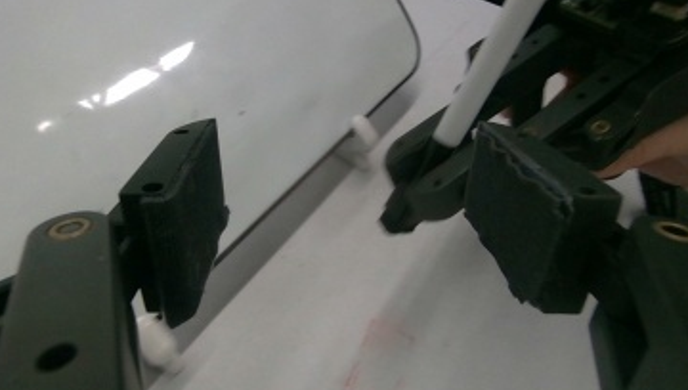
### What's the depth of the point at (302, 50) in this frame in cm? Number only.
24.9

### Do you think the point at (257, 14) or the point at (171, 37) is closer to the camera?
point at (171, 37)

### Does the camera see the point at (341, 381) from a shorter distance than the point at (176, 270)? True or false?
False

